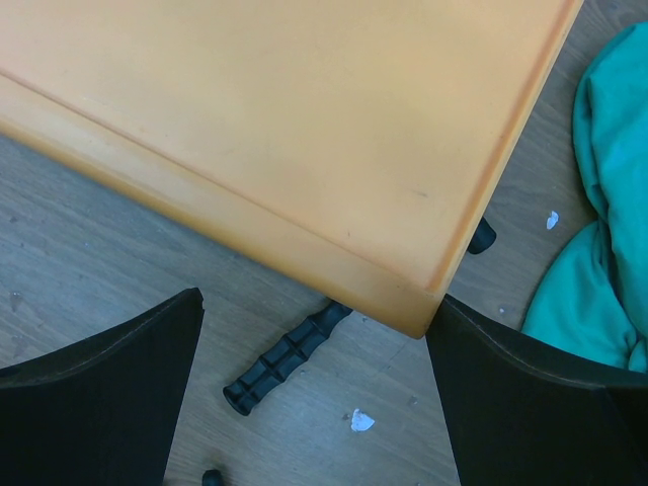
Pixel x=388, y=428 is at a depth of 27 cm.
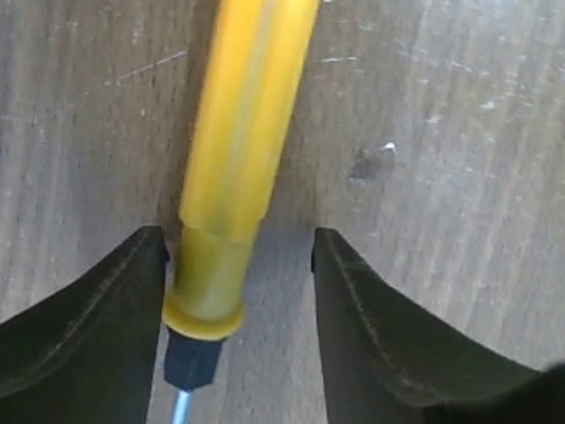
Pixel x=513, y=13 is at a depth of 14 cm.
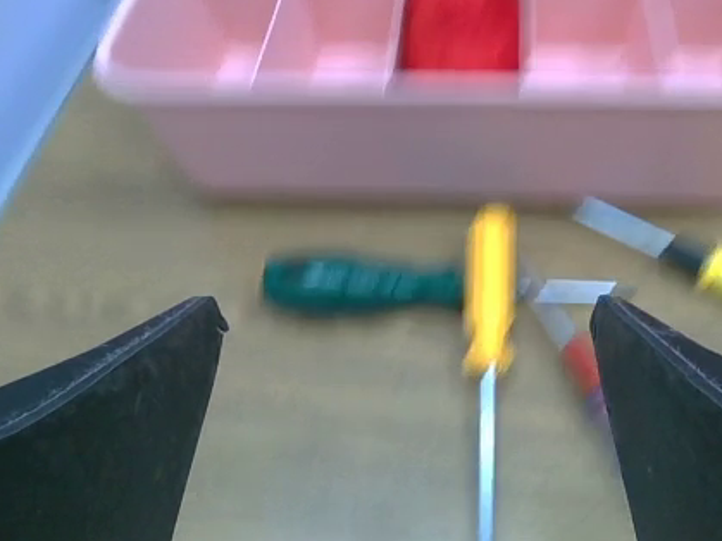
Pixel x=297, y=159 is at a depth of 31 cm.
